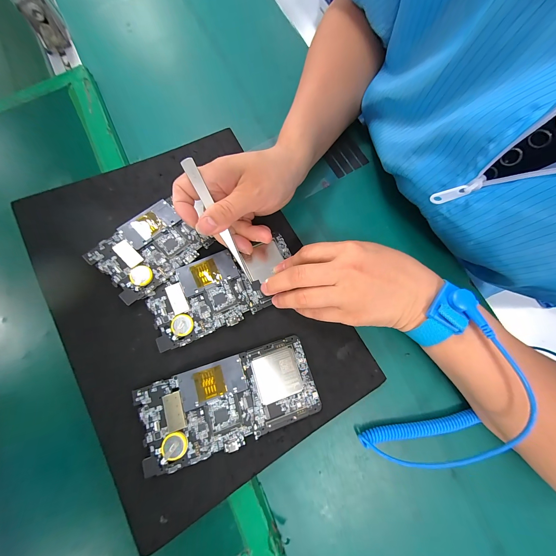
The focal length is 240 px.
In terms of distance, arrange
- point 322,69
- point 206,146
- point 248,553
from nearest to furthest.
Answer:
point 248,553, point 322,69, point 206,146

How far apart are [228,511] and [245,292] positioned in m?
0.195

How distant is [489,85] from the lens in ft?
0.505

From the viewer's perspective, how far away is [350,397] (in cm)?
23.2

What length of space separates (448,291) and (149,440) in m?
0.272

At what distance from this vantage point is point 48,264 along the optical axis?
9.12 inches

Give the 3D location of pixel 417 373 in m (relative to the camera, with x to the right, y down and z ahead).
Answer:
(0.154, 0.106, 0.265)

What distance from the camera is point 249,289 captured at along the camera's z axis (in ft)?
0.817

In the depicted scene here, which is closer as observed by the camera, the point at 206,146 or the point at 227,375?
the point at 227,375

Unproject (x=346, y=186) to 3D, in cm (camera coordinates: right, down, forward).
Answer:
(8.4, -11.2, 29.3)

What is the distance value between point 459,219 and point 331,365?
0.171 metres

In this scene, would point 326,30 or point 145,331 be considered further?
point 326,30

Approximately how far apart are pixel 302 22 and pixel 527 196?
1.883 meters

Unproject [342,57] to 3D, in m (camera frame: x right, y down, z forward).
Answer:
(0.068, -0.233, 0.253)

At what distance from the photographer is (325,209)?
0.287 m

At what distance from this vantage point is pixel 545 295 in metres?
0.205

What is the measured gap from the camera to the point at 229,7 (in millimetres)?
369

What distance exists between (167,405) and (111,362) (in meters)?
0.065

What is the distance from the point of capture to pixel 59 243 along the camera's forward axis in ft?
0.782

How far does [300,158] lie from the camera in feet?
0.742

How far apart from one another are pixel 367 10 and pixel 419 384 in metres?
0.380

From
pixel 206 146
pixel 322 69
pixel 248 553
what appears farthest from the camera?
pixel 206 146

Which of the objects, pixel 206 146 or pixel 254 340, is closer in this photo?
pixel 254 340
